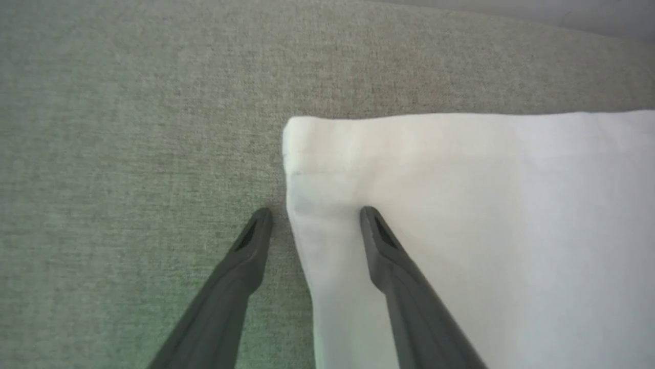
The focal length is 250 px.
<question>how far away is the spot at (x=102, y=121) from the camera in this shot
(Unit: centimeters)</question>
<answer>10.5 centimetres</answer>
<question>how far away is the spot at (x=157, y=255) from the camera in this shot
(Unit: centimeters)</question>
<answer>10.1 centimetres</answer>
<question>how far away is the spot at (x=355, y=33) from the camera in this shot
(Unit: centimeters)</question>
<answer>13.3 centimetres</answer>
<question>how far away is the spot at (x=433, y=84) from the camera in this shot
(Unit: centimeters)</question>
<answer>13.3 centimetres</answer>
<question>how far away is the spot at (x=235, y=212) from the camera in this shot
(Unit: centimeters)</question>
<answer>10.9 centimetres</answer>
<question>how far away is the spot at (x=77, y=226) from the camera in this shot
(Unit: centimeters)</question>
<answer>9.8 centimetres</answer>
<question>Guess how far the spot at (x=564, y=17) is from the lens. (Unit: centimeters)</question>
<answer>20.4 centimetres</answer>
